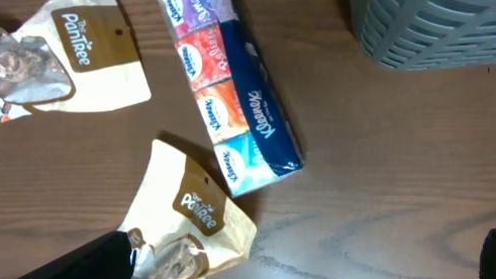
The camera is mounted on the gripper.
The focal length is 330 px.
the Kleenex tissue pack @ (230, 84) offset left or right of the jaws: Left 2.1 inches
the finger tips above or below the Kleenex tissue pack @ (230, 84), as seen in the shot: Below
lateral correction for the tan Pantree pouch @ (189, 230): Left
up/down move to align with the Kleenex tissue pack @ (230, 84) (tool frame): Down 0.8 inches
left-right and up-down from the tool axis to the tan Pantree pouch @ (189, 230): Left 3.9 inches, down 6.4 inches
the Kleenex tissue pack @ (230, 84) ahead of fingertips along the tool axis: 8.9 inches
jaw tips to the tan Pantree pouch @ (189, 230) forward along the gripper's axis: 7.3 inches
